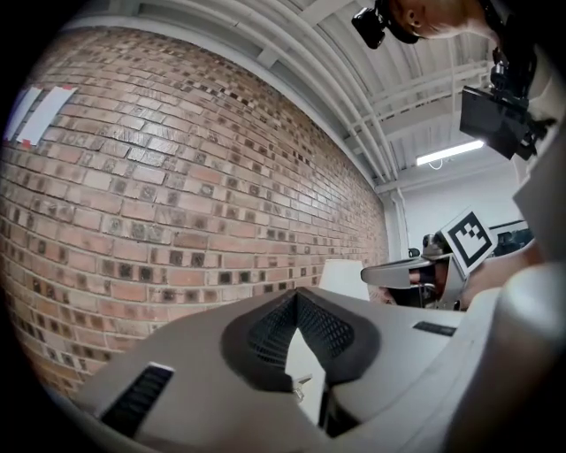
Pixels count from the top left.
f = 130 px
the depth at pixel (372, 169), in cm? The camera is 242.4 centimeters from pixel (372, 169).
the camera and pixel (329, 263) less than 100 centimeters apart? yep
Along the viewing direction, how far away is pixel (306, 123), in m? About 0.951 meters.
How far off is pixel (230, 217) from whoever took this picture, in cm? It's 46.6 centimeters away.
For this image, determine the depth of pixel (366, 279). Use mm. 168 millimeters from the camera.
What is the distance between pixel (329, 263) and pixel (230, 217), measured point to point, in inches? It comes to 15.8 inches.
